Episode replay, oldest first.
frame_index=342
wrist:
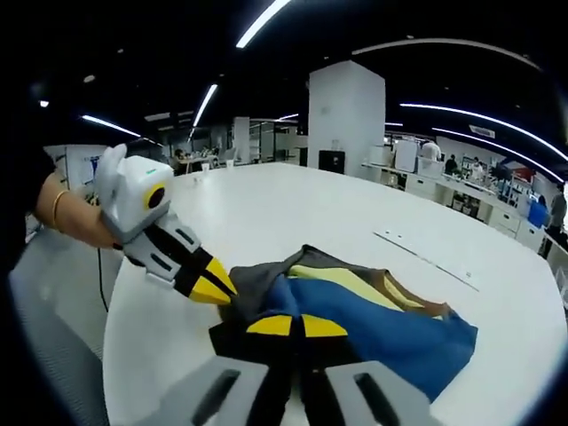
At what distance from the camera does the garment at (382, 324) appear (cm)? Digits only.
14.3
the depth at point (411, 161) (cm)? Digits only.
185.9
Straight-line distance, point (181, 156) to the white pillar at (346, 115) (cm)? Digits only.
462.5
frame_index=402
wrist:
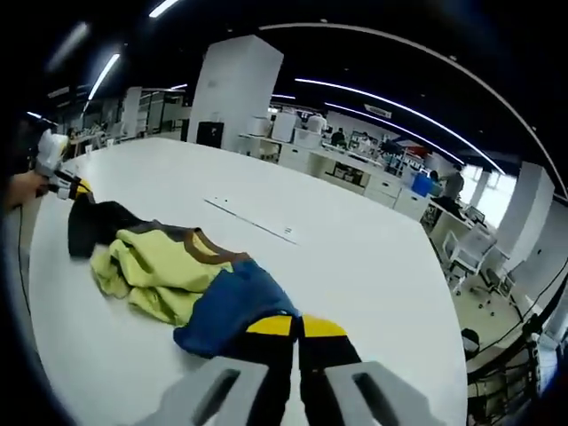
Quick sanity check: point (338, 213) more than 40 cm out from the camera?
Yes
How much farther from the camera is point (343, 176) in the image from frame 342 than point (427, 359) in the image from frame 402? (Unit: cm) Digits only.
100.1
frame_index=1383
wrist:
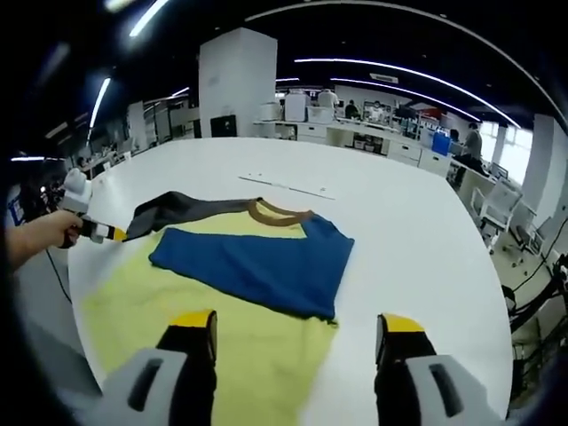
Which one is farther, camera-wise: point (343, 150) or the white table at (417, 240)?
point (343, 150)
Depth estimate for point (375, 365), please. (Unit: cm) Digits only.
14.4
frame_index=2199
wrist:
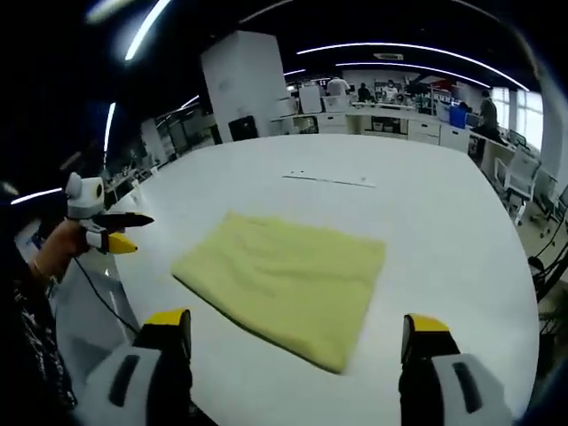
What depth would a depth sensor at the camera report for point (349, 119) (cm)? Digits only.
207.2
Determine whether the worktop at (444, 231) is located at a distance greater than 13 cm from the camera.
Yes
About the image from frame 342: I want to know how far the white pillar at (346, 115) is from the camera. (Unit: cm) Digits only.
240.2
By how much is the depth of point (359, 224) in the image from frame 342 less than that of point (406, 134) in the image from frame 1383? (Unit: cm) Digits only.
374.8
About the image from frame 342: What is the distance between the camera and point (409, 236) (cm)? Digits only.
41.5
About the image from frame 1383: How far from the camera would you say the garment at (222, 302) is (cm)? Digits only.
20.8
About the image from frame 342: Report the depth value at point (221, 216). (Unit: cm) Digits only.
50.9
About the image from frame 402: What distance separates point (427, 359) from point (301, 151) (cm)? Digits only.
230.6
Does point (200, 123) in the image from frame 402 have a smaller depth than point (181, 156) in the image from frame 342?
Yes
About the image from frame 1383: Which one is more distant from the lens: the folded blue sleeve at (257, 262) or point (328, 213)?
point (328, 213)
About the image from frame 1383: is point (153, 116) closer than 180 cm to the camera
No
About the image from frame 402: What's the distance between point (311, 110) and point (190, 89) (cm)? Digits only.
397.1
